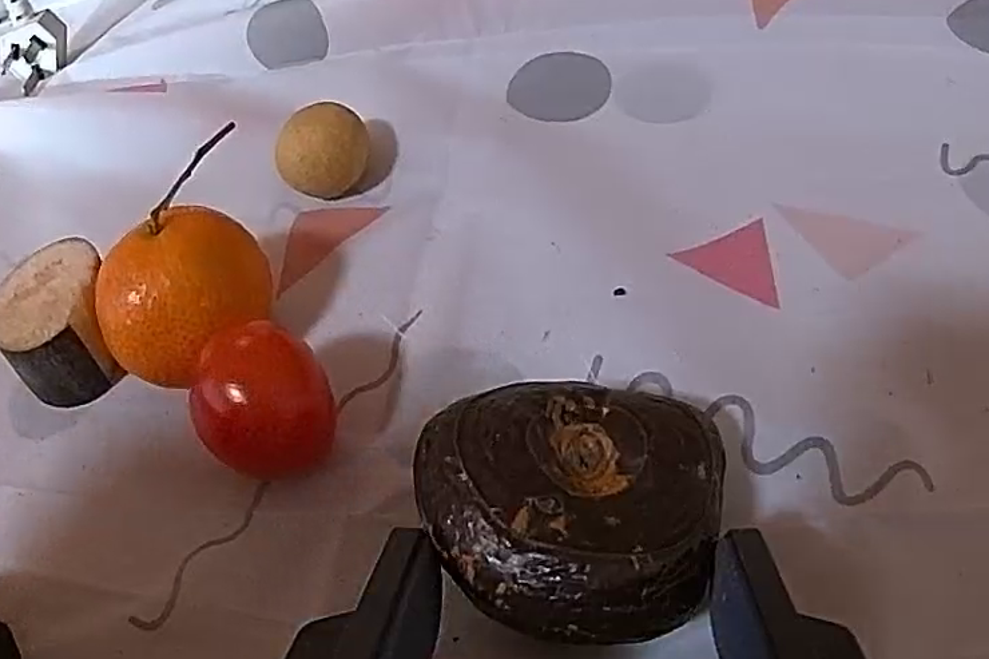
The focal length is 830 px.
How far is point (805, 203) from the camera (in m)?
0.189
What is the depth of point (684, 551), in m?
0.112
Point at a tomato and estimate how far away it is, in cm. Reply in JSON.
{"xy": [259, 396], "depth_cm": 13.9}
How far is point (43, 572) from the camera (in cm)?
13.7
